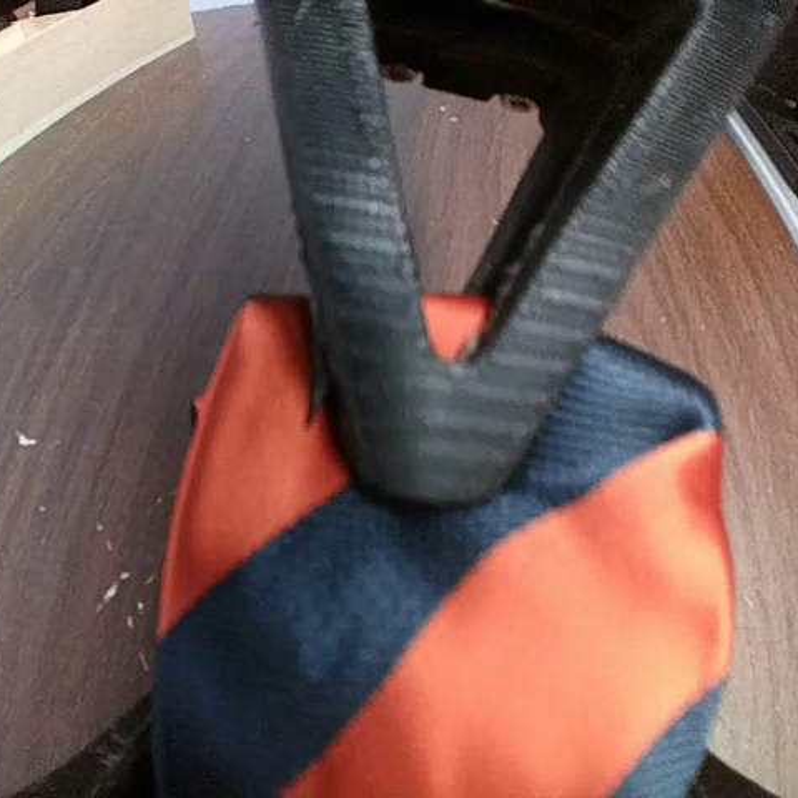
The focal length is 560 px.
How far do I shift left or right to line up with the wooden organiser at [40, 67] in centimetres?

19.4 to the left

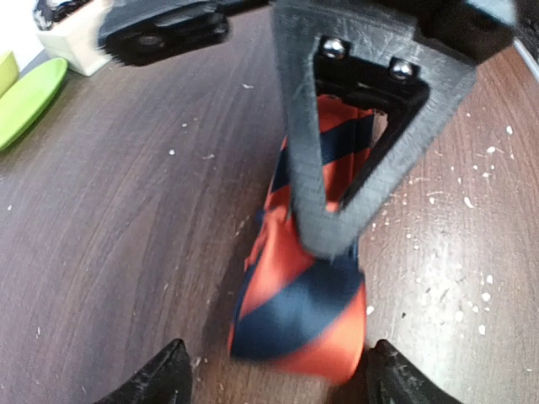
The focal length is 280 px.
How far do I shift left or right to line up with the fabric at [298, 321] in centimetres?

0.5 to the right

